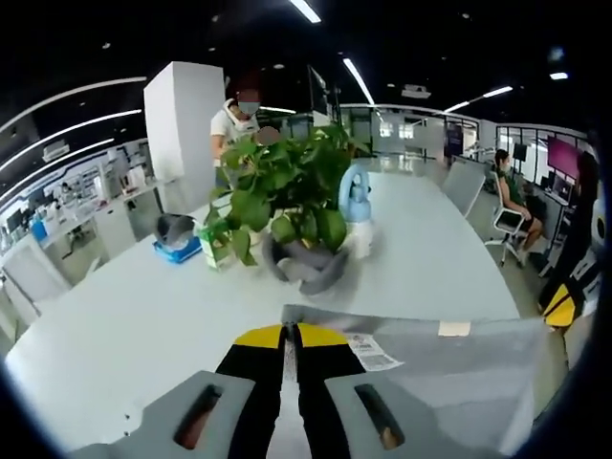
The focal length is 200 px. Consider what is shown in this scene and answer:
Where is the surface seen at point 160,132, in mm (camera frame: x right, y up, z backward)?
(-2220, 1609, -2410)

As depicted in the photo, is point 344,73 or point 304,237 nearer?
point 304,237

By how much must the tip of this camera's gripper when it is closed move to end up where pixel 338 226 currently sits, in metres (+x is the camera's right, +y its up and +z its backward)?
(0.074, 0.061, -0.228)

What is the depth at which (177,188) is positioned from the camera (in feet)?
8.79

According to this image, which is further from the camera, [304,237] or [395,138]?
[395,138]

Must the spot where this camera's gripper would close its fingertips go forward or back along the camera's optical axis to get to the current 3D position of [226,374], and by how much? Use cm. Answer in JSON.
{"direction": "back", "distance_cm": 6.9}

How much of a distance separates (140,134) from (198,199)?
3921 millimetres

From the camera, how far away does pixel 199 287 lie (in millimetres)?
399

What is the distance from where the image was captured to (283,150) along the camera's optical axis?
0.34 m

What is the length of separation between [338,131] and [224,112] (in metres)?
1.02

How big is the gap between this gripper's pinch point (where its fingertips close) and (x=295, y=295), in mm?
257

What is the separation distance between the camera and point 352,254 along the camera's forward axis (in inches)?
17.20

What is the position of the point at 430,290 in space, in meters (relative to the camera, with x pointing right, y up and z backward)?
(0.268, -0.116, -0.333)

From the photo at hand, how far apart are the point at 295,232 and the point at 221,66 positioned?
12.988ft

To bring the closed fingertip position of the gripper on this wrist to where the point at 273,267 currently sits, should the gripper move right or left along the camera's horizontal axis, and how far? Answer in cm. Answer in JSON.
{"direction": "left", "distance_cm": 4.6}

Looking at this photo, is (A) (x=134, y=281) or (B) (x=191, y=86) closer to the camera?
(A) (x=134, y=281)

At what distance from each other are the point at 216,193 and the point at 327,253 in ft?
0.96

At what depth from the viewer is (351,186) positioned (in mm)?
420

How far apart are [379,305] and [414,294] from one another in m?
0.08

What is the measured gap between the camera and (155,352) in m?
0.24

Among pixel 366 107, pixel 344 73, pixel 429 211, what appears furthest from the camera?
pixel 366 107

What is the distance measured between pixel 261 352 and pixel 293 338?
34 mm

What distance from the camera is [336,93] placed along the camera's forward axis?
53.29 inches

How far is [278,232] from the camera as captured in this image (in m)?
0.36

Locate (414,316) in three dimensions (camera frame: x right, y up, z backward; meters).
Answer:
(0.202, -0.145, -0.288)

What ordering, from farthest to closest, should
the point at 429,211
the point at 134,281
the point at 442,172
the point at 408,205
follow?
1. the point at 442,172
2. the point at 408,205
3. the point at 429,211
4. the point at 134,281

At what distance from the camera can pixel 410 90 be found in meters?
3.93
